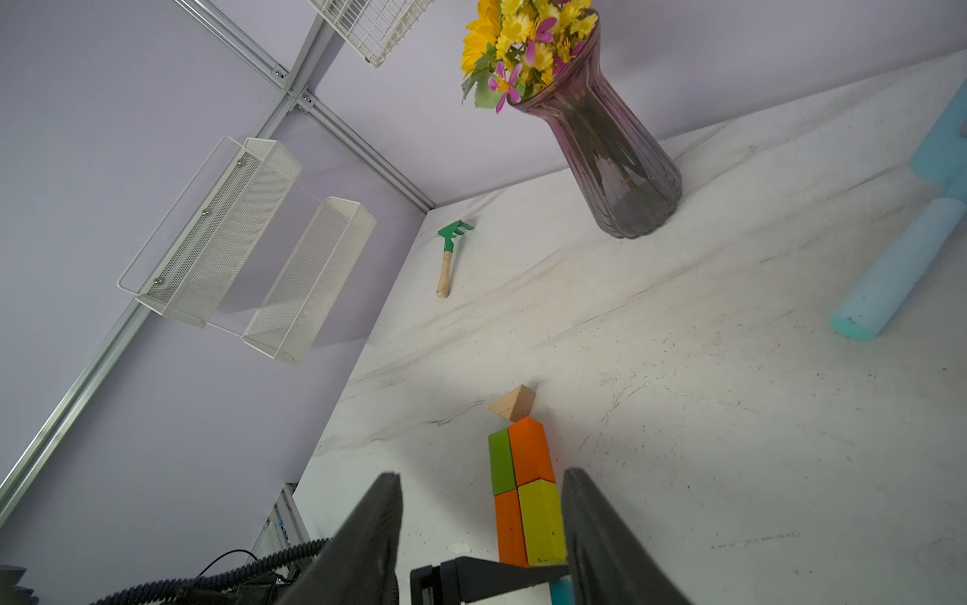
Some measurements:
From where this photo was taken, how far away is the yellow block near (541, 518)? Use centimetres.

Maybe 31 centimetres.

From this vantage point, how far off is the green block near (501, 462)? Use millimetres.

It's roughly 371 millimetres from the lens.

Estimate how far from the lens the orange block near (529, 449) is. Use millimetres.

I'd estimate 354 millimetres.

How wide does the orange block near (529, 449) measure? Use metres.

Probably around 0.04 metres.

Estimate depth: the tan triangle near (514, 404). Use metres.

It's roughly 0.39 metres from the lens.

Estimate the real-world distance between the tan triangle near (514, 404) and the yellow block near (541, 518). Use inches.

Approximately 4 inches.

